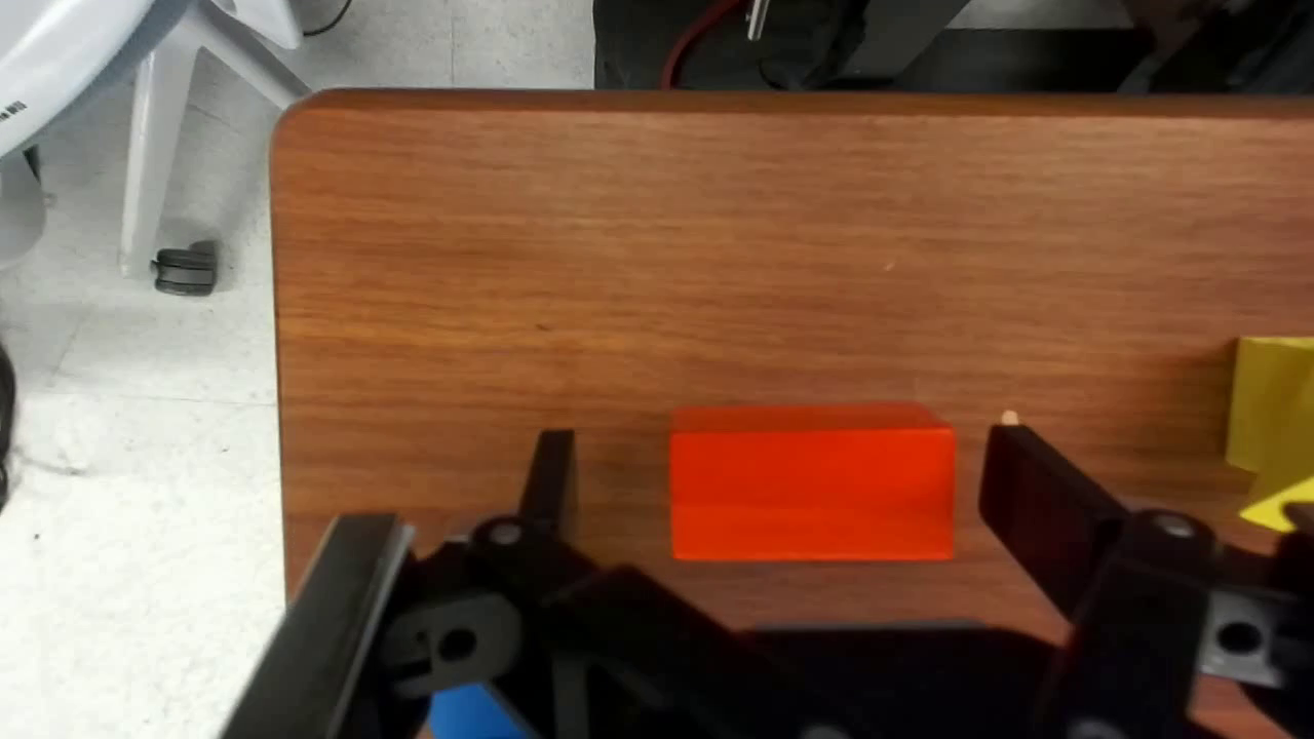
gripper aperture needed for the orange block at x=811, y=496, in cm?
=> 3.5 cm wide.
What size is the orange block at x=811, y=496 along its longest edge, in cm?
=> About 5.8 cm.
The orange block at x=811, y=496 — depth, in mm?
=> The orange block at x=811, y=496 sits about 157 mm away.
